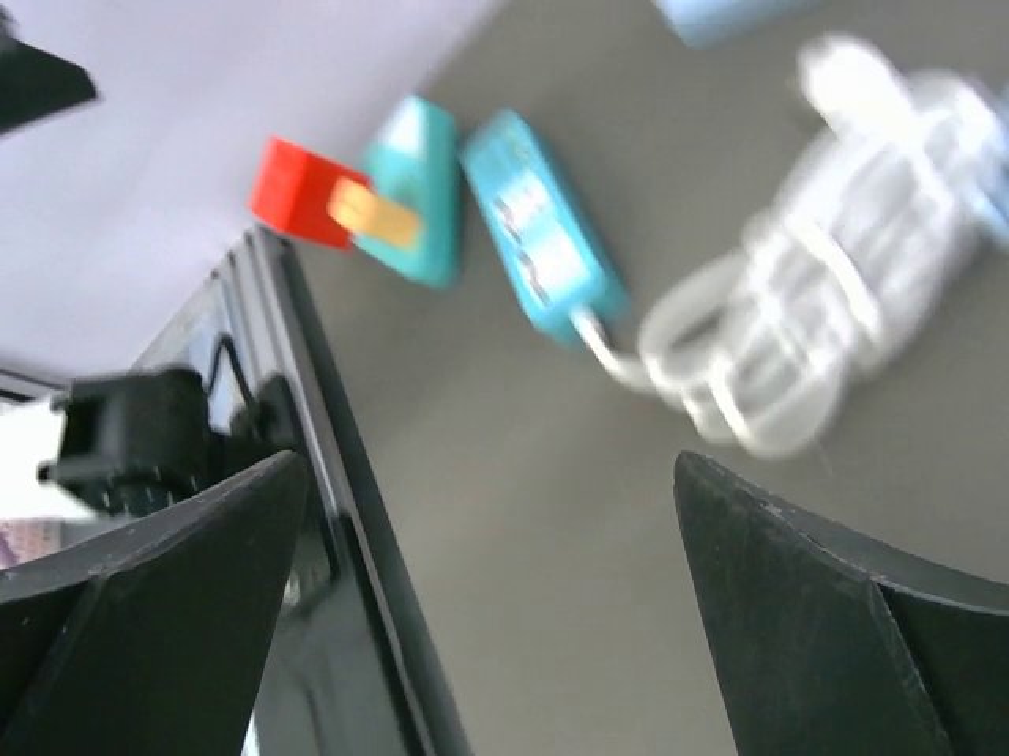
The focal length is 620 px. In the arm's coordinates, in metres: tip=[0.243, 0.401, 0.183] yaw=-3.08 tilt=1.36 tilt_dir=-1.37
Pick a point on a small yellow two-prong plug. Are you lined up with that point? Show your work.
Small yellow two-prong plug: pixel (372, 216)
Going straight down, the gripper lands at: (703, 562)
Gap right in the picture: about -0.154 m
Gap up in the picture: about 0.215 m
Picture right, in the arm's axes = (cos(yaw), sin(yaw)) = (cos(-3.08), sin(-3.08)) = (-0.998, -0.062)
Picture up, in the arm's axes = (-sin(yaw), cos(yaw)) = (0.062, -0.998)
Move = gap right * picture right + gap up * picture up = -0.154 * (-0.998, -0.062) + 0.215 * (0.062, -0.998) = (0.167, -0.205) m
Target = tip + move = (0.243, 0.401) + (0.167, -0.205) = (0.410, 0.196) m
Length of the move = sqrt(0.167^2 + (-0.205)^2) = 0.264 m
Lined up (within 0.02 m)? 0.264 >= 0.02, so no
